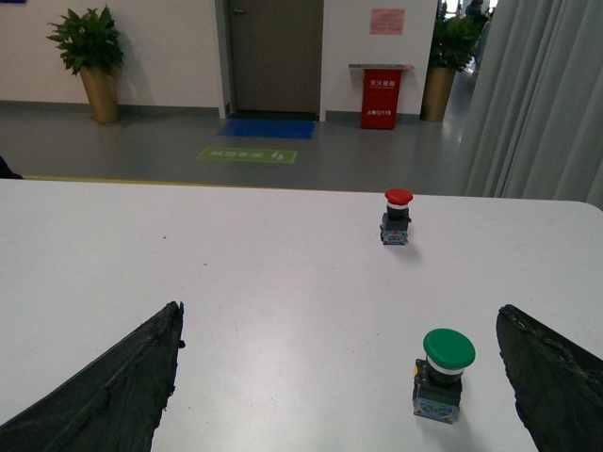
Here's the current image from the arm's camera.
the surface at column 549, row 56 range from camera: 1.119m.
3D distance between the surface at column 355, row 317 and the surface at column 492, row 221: 0.326m.
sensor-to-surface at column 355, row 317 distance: 0.414m.
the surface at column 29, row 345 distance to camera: 0.379m.
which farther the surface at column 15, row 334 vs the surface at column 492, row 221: The surface at column 492, row 221.
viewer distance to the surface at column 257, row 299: 0.440m.
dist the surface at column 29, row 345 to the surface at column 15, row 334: 0.027m.
